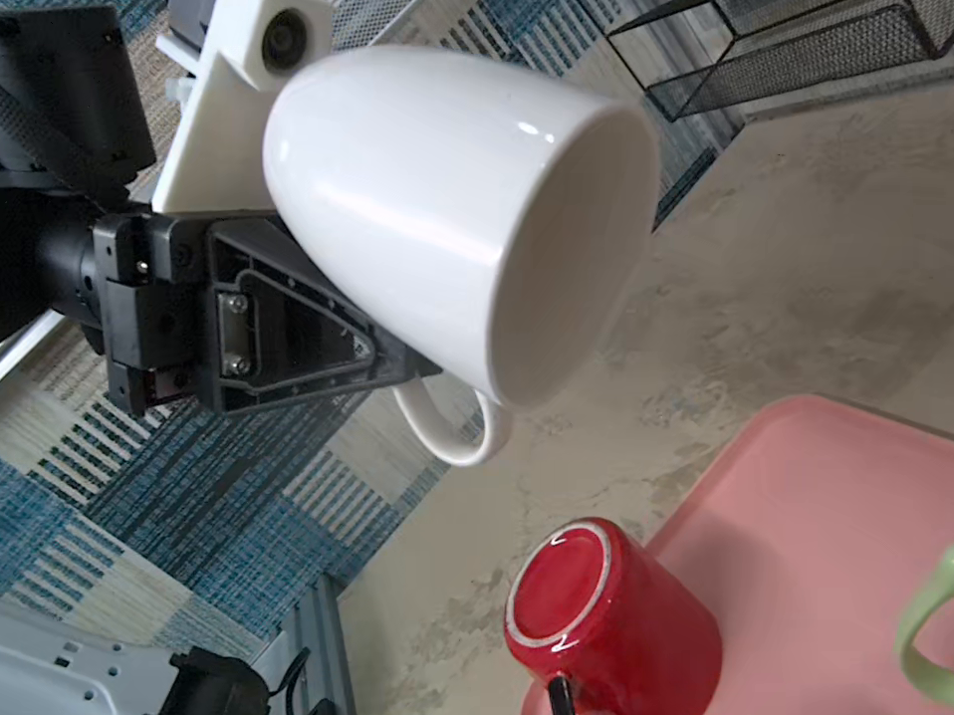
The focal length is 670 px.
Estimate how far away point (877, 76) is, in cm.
63.4
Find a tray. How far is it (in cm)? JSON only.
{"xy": [813, 527], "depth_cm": 36.8}
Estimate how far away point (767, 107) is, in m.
0.76
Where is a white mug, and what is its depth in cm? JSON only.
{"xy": [461, 182], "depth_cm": 15.6}
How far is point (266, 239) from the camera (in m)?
0.23
